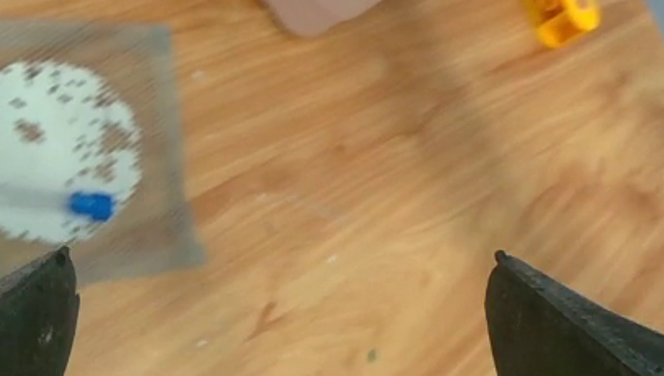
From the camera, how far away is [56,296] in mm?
131

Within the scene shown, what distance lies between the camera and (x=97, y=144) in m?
0.32

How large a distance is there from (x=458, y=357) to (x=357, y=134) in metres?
0.14

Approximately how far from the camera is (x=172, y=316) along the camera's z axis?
1.055 feet

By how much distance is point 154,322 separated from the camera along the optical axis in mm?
316

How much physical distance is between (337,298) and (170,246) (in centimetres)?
9.7

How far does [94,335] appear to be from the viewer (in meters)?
0.30

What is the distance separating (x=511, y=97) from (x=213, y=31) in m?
0.23

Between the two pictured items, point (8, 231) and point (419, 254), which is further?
point (419, 254)

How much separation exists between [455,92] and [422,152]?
6.0 cm

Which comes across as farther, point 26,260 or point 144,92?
point 144,92

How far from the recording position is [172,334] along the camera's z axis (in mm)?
319

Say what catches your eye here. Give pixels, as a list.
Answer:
- wire gauze (49, 113)

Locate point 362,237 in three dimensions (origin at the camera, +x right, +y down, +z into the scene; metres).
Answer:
(0.016, 0.028, 0.398)

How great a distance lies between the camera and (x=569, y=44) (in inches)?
22.63

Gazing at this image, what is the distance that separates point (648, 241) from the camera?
0.56 m

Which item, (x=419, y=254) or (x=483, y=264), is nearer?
(x=419, y=254)

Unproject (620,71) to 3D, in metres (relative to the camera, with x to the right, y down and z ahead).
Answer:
(0.241, -0.098, 0.607)
